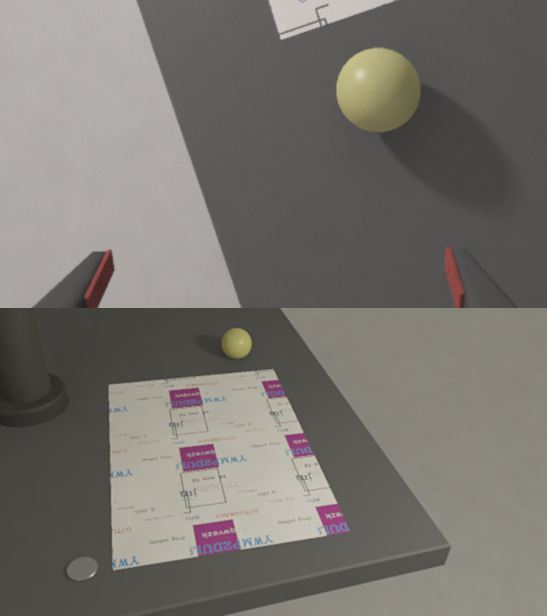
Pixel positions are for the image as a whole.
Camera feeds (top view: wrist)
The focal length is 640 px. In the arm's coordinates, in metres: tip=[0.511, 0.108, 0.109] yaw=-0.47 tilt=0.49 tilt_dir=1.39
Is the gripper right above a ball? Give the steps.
Ball: pixel (378, 90)
Where the gripper would land: (357, 185)
Offset right in the picture ≈ 0.013 m
Offset up in the picture ≈ 0.046 m
Picture right, in the arm's axes = (cos(yaw), sin(yaw)) = (cos(-0.47), sin(-0.47)) = (0.892, -0.453)
Picture up, in the arm's axes = (-sin(yaw), cos(yaw)) = (0.453, 0.892)
Move = offset right × picture right + offset up × picture up = 0.013 × (0.892, -0.453) + 0.046 × (0.453, 0.892) = (0.032, 0.035) m
Target = tip + move = (0.511, 0.108) + (0.032, 0.035) = (0.543, 0.143) m
Length of the move = √(0.032² + 0.035²) = 0.047 m
Lined up (within 0.02 m)? 0.047 ≥ 0.02, so no
